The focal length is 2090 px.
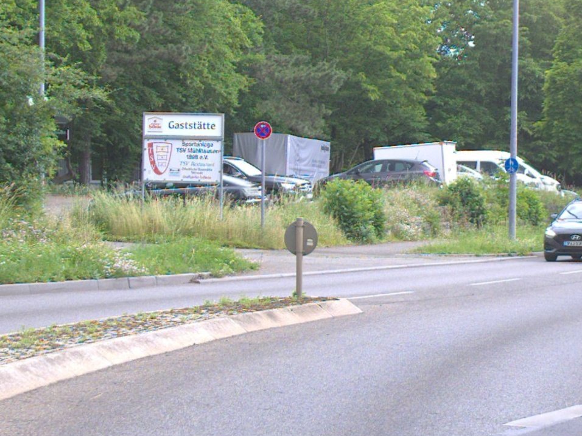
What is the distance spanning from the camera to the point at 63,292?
27330 millimetres

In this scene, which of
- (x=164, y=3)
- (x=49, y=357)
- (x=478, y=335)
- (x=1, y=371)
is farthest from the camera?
(x=164, y=3)

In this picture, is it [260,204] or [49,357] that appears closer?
[49,357]

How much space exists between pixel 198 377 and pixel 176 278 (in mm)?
14577

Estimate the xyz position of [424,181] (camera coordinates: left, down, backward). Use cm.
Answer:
(-442, -121, -6916)

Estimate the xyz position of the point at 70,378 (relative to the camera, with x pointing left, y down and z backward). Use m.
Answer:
(1.61, 1.17, -15.23)

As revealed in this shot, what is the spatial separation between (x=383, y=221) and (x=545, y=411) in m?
39.8

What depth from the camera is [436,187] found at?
208 ft

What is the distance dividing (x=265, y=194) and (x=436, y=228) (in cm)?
822

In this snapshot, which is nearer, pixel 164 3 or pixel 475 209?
pixel 475 209

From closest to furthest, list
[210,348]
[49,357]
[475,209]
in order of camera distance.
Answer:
[49,357], [210,348], [475,209]

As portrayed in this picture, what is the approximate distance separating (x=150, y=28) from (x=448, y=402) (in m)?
57.4

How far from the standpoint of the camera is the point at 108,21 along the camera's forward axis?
67886mm

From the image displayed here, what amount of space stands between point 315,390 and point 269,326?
5.50m

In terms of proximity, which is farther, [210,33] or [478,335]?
[210,33]

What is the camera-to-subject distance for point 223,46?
252ft

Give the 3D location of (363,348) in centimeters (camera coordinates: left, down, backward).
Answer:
(-68, 122, -1962)

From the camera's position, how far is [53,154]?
39577 mm

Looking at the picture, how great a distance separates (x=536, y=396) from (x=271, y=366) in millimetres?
2694

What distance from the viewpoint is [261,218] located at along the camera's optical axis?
165ft

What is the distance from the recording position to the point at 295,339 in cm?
2053

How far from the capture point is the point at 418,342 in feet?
67.9

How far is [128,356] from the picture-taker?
16847 mm
